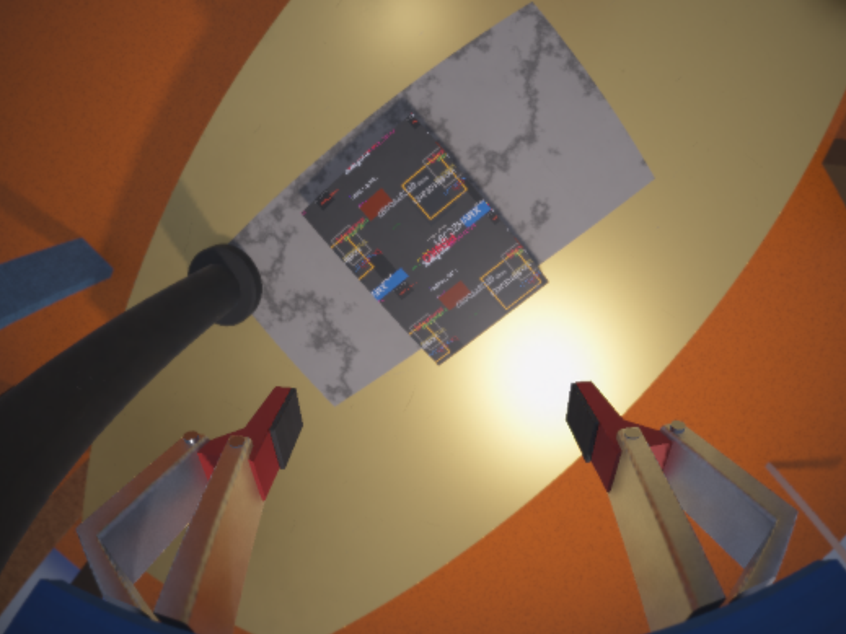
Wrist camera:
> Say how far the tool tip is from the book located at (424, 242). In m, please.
0.26 meters
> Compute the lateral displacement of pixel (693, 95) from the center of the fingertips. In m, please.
0.28 meters to the right
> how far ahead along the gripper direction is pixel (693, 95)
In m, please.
0.28 meters
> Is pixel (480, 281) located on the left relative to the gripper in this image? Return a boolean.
false
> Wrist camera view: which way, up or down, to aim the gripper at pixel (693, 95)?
up
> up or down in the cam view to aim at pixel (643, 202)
up
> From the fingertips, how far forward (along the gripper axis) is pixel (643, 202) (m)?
0.28 meters
